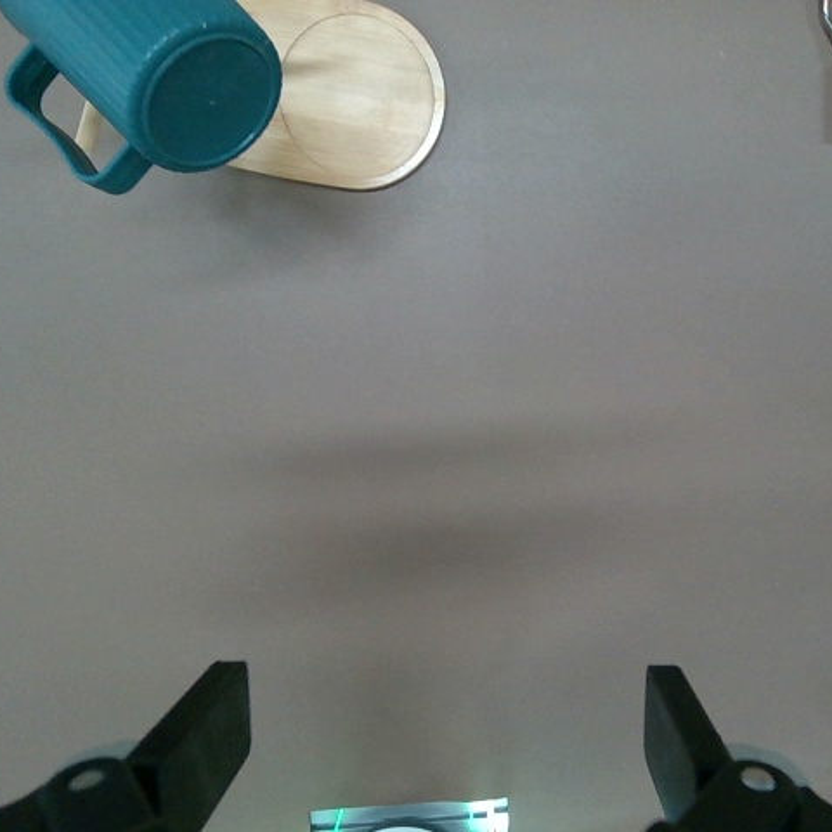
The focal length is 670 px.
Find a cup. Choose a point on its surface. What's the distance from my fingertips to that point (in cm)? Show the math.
Where the fingertips would meet: at (450, 677), depth ~ 16.4 cm
Cup: at (184, 73), depth ~ 26.8 cm
Ahead = object depth - fingertip depth = 26.8 - 16.4 = 10.4 cm
Right of the fingertips ~ -11.4 cm
Down from the fingertips ~ -20.3 cm
Total distance = sqrt(ahead**2 + right**2 + down**2) = sqrt(10.4**2 + (-11.4)**2 + (-20.3)**2) = 25.5 cm
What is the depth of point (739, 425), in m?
0.599
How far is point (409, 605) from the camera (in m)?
0.617
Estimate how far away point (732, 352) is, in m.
0.583
